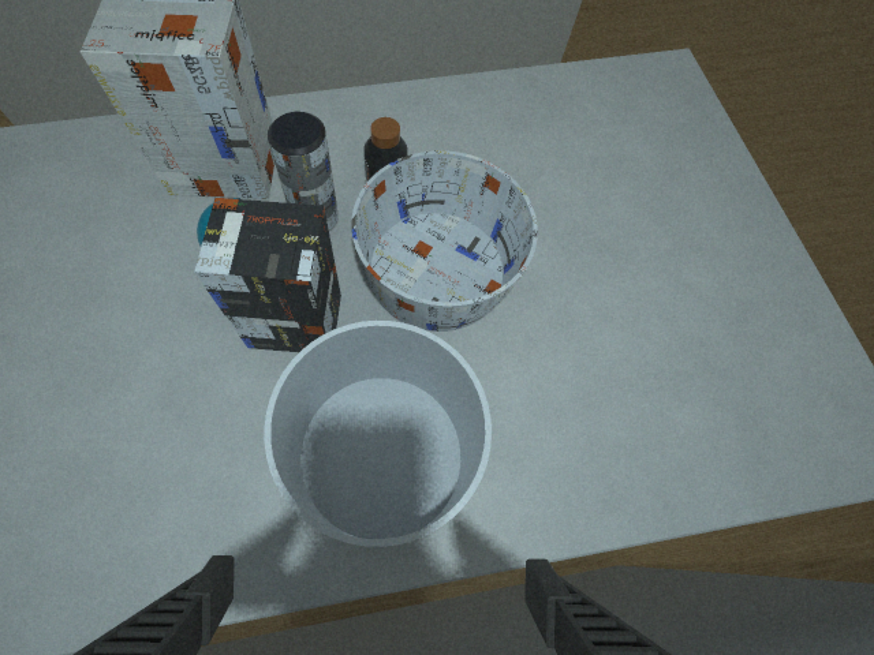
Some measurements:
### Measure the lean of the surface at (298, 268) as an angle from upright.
Roughly 90 deg

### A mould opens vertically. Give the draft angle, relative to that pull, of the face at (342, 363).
Roughly 0 deg

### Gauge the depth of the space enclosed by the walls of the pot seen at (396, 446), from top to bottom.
Roughly 12.6 cm

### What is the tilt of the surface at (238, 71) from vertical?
Roughly 0 deg

